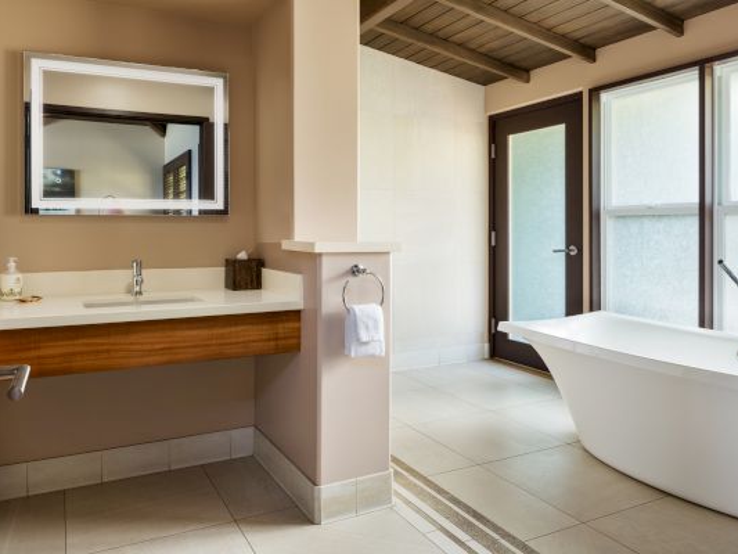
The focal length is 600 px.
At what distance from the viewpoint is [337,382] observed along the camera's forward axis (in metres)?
2.29

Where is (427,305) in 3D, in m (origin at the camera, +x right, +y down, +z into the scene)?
(0.47, 0.23, 4.84)

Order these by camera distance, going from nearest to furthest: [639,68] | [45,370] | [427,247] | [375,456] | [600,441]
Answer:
1. [45,370]
2. [375,456]
3. [600,441]
4. [639,68]
5. [427,247]

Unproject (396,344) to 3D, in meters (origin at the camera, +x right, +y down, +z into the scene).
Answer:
(0.22, 0.53, 4.73)

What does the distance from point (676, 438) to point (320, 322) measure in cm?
153

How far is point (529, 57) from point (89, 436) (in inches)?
149

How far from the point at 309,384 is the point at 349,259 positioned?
0.52 m

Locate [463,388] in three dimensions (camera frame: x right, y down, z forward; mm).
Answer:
(662, 784, 4204)

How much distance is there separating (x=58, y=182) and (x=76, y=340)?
85 centimetres

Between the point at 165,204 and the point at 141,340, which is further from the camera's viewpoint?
the point at 165,204

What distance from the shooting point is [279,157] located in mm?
2654

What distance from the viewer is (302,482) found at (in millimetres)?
2406

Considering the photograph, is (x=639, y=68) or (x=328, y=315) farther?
(x=639, y=68)

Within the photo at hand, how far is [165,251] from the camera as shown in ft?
9.13

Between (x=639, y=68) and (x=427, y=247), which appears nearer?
(x=639, y=68)

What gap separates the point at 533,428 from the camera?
3.34m

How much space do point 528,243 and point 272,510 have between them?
314 centimetres

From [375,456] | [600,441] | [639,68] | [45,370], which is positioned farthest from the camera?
[639,68]

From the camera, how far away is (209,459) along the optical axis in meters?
2.85

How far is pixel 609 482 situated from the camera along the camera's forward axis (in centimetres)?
263

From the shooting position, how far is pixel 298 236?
2545mm

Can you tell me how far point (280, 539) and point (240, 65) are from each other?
2.13m

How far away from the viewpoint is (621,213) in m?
4.02
